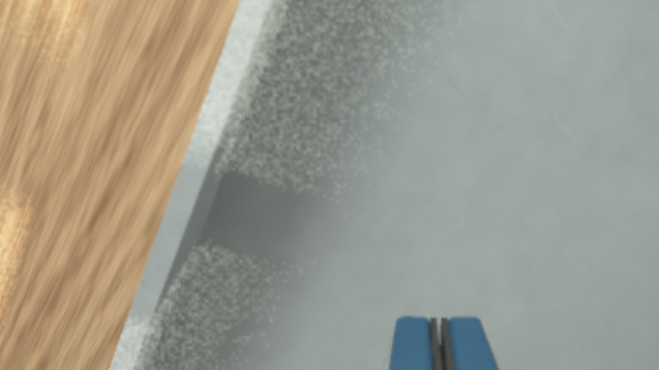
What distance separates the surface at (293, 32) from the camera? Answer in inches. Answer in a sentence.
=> I'd estimate 5.3 inches.
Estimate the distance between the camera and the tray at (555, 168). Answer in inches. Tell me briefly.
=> Around 5.5 inches.
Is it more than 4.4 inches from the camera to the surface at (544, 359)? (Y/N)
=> Y
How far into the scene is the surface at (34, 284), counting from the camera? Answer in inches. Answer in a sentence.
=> Its depth is about 6.8 inches.
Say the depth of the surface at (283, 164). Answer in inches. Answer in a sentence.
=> The camera is 5.8 inches from the surface at (283, 164).
